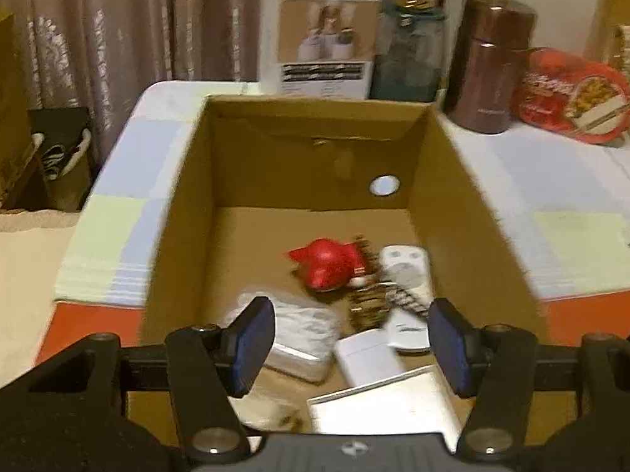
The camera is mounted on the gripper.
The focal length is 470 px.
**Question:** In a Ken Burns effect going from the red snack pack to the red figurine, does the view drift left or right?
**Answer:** left

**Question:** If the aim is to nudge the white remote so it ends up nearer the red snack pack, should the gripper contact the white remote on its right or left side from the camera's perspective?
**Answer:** left

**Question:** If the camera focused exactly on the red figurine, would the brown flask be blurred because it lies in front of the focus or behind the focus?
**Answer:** behind the focus

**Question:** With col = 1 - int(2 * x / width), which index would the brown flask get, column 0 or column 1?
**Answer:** column 0

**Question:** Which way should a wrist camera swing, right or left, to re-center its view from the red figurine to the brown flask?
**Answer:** right

